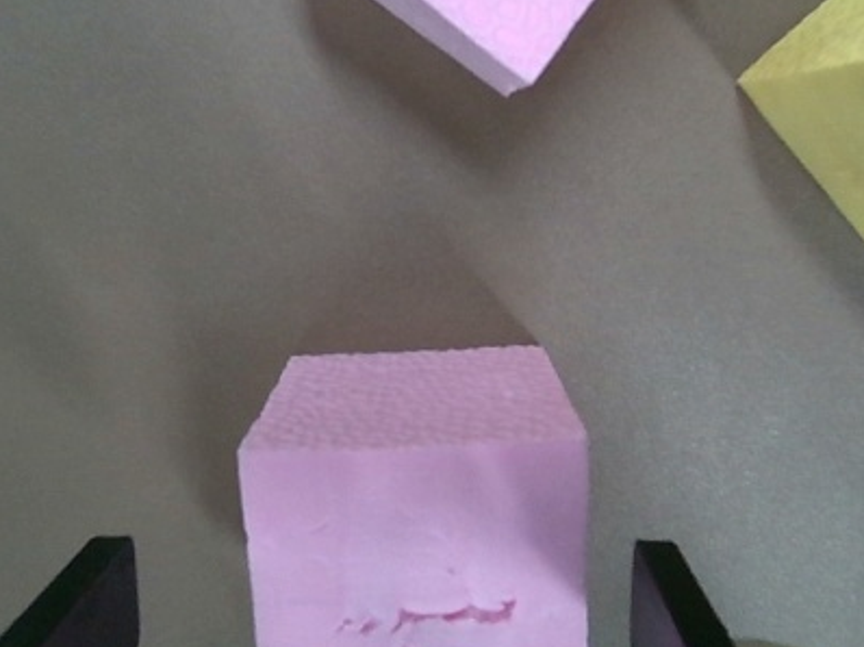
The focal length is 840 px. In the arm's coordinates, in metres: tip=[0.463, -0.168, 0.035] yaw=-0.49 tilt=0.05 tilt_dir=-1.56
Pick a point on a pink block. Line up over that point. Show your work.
Pink block: pixel (413, 563)
Going straight down, the gripper lands at: (383, 587)
Offset right in the picture ≈ 0.006 m
Offset up in the picture ≈ 0.014 m
Picture right, in the arm's axes = (cos(yaw), sin(yaw)) = (cos(-0.49), sin(-0.49)) = (0.882, -0.471)
Picture up, in the arm's axes = (-sin(yaw), cos(yaw)) = (0.471, 0.882)
Move = offset right · picture right + offset up · picture up = 0.006 · (0.882, -0.471) + 0.014 · (0.471, 0.882) = (0.012, 0.010) m
Target = tip + move = (0.463, -0.168) + (0.012, 0.010) = (0.475, -0.158) m
Distance to move = √(0.012² + 0.010²) = 0.016 m
Lined up before the move (within 0.02 m)? 0.016 < 0.02, so yes
